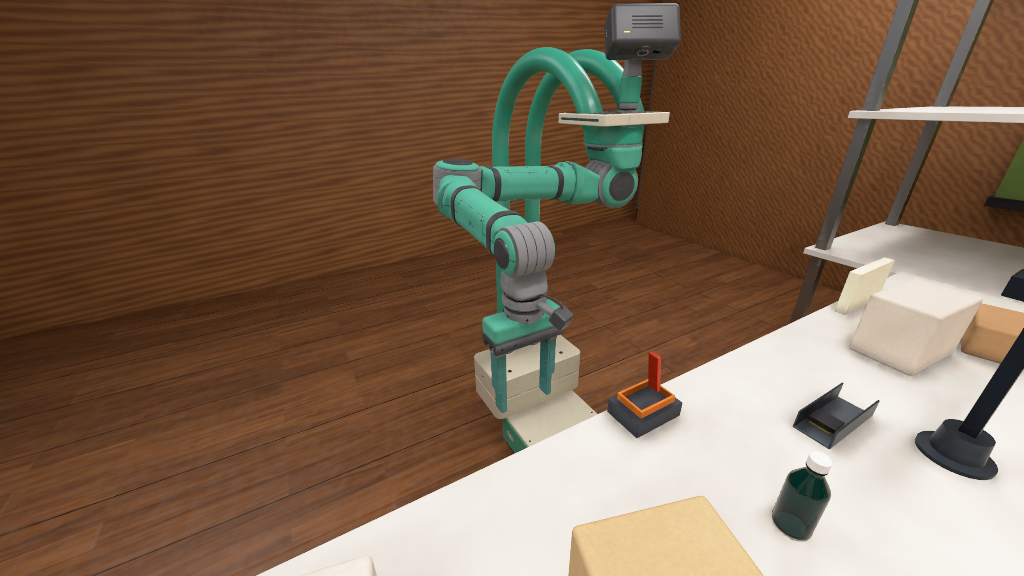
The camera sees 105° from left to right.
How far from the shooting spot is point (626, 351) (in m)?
2.49

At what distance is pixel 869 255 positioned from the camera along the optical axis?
6.360 ft

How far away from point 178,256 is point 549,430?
3176mm

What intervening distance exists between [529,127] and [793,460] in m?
1.23

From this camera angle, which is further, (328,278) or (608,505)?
(328,278)

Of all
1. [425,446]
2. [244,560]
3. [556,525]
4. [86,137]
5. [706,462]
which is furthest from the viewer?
[86,137]

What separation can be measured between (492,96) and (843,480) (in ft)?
12.58

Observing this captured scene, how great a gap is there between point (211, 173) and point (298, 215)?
24.99 inches

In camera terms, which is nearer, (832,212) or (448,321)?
(832,212)

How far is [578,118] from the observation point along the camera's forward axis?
96.7 centimetres

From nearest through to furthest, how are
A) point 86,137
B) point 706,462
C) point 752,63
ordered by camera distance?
point 706,462 → point 86,137 → point 752,63

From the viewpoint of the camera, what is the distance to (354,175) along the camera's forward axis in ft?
11.24

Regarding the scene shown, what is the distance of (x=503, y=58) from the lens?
12.087 feet

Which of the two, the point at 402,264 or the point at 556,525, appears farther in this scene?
the point at 402,264

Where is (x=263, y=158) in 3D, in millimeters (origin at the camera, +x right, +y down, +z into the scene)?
(-1935, -1008, 3062)

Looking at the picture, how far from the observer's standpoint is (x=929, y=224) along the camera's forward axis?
8.727 feet

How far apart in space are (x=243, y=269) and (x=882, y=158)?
495.1 centimetres

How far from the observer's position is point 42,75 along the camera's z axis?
2.37m

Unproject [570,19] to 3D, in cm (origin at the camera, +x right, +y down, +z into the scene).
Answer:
(57.5, -263.7, 386.3)

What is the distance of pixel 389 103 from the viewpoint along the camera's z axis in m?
3.35

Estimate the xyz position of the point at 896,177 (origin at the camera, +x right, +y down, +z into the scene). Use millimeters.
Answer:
(2689, -773, 2751)

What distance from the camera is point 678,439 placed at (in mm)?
802

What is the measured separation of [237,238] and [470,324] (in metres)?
2.06
